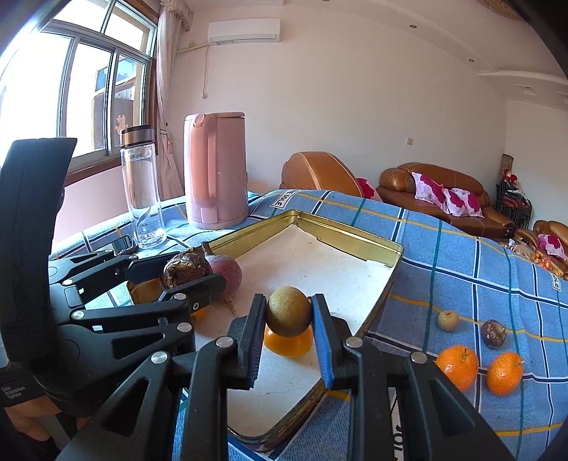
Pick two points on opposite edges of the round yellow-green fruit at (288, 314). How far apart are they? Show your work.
True size: about 2.8 cm
Opposite edges: (288, 286), (288, 337)
Size in the image = 337 - 286 = 51 px
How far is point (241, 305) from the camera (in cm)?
22.5
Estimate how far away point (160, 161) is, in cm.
186.1
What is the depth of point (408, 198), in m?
1.951
